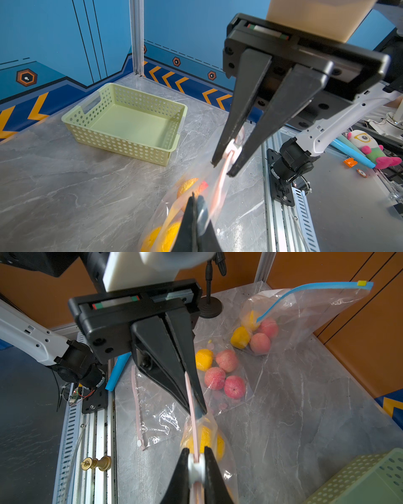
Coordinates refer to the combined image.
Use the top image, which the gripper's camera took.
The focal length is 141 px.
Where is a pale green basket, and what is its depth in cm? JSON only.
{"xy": [119, 145], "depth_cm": 37.8}
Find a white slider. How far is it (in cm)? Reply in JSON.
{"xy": [234, 149], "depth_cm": 10.4}
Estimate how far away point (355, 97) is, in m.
0.094
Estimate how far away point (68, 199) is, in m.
0.312
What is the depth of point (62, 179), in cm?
33.7
